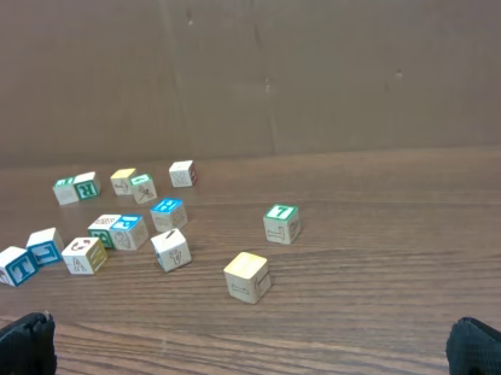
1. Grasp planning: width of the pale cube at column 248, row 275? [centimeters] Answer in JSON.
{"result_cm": 4.6}
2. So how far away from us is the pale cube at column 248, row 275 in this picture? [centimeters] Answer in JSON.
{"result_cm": 33.9}
